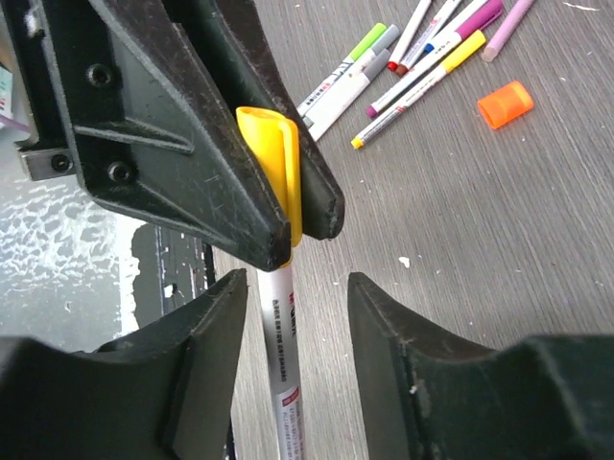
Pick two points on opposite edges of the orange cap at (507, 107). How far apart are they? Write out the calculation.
Physical span ≈ 2.6 cm
Edges: (497, 90), (514, 119)
Span in pixels = √((514 − 497)² + (119 − 90)²) = 34 px
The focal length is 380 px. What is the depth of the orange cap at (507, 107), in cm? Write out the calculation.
Depth = focal length × physical span / span in pixels = 380 × 2.6 / 34 = 29.1 cm
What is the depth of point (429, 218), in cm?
30.9
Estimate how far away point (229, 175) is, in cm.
8.8
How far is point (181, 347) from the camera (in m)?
0.074
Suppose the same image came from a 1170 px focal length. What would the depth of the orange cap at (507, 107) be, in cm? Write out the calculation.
Depth = focal length × physical span / span in pixels = 1170 × 2.6 / 34 = 89.5 cm
